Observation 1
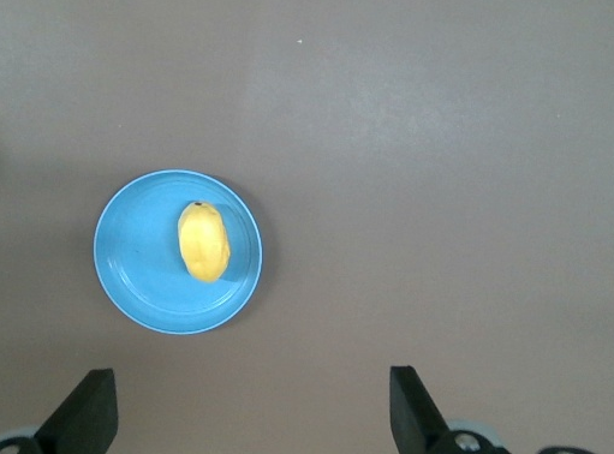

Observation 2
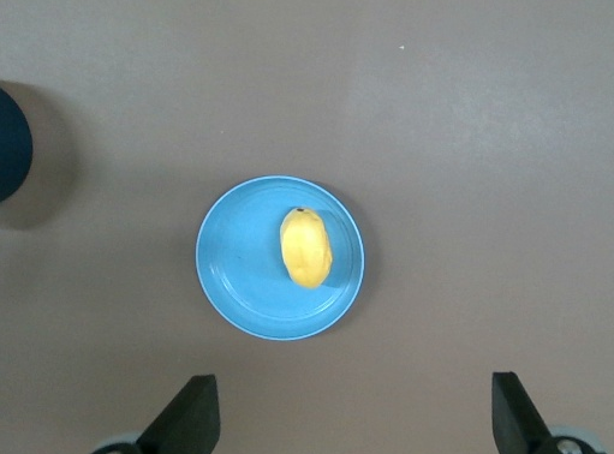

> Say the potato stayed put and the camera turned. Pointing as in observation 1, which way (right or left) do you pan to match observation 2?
left
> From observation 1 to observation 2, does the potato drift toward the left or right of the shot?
right
